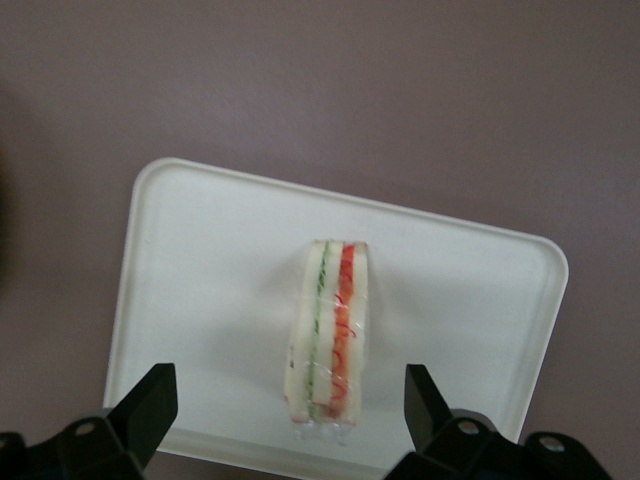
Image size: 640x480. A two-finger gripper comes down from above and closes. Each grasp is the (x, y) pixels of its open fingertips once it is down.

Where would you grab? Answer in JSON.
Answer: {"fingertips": [[280, 322], [376, 332]]}

